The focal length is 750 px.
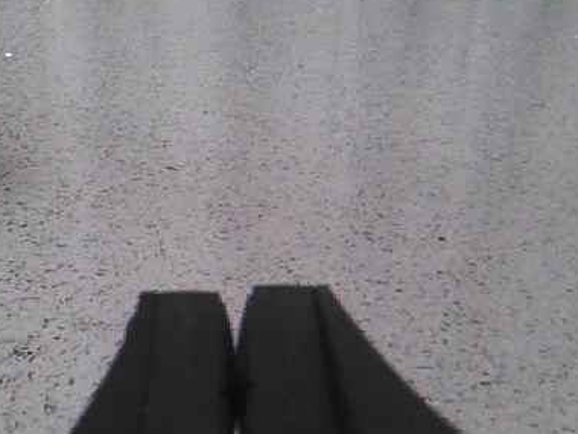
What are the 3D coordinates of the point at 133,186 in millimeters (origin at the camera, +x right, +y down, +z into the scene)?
(-72, -14, 340)

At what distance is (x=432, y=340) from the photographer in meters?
0.266

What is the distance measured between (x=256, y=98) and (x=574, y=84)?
0.205 meters

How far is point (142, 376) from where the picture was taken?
0.087m

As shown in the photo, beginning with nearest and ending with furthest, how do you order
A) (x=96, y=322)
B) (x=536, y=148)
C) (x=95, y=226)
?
(x=96, y=322) < (x=95, y=226) < (x=536, y=148)

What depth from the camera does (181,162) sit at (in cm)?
36.4

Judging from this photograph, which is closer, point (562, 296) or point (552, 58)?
point (562, 296)

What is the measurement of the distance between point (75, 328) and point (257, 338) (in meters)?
0.173

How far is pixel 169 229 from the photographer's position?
311 millimetres

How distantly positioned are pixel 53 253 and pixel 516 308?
0.175 m

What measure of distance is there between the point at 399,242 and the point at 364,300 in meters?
0.044

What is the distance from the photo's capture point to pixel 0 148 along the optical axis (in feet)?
1.191

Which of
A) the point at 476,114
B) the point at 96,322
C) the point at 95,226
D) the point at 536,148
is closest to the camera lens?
the point at 96,322

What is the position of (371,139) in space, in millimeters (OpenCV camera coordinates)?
(44, -41, 401)

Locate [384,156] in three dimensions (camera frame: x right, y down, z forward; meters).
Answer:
(0.048, -0.031, 0.386)

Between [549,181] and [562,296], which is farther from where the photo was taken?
[549,181]

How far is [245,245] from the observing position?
30.6 cm

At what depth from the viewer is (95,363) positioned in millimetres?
242

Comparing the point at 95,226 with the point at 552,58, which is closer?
the point at 95,226

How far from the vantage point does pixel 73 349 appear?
24.6cm

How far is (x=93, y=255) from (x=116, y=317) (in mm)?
40

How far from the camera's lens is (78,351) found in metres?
0.246

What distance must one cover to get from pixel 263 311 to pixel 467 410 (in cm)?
15.5
